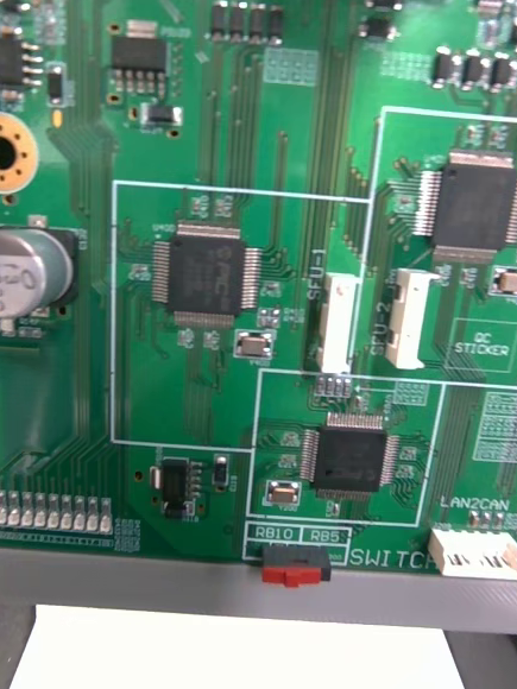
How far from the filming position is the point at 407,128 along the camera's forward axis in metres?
0.06

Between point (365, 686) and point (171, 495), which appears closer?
point (171, 495)

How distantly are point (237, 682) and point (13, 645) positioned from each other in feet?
0.65

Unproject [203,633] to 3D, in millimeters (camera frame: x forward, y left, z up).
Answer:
(235, 28, -147)

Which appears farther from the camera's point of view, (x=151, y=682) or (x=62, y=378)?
(x=151, y=682)

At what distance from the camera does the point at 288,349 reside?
0.06 meters

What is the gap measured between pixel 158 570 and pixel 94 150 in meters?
0.06

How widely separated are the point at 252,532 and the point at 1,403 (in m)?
0.04

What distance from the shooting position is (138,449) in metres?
0.07

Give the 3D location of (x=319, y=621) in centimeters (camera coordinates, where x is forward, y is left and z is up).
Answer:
(7.7, -1.0, -4.6)

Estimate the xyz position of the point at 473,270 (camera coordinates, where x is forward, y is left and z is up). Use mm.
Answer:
(62, -28, 10)

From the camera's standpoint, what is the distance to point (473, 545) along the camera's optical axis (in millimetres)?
71

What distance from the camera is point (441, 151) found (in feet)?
0.19

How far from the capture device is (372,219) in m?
0.06

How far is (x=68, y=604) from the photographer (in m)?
0.07

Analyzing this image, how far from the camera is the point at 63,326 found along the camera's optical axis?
2.45 inches

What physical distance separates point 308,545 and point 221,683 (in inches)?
8.65

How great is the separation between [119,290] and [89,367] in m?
0.01

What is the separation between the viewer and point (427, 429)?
0.223 feet

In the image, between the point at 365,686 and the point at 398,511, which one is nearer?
the point at 398,511

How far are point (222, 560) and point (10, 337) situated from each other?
4.6cm
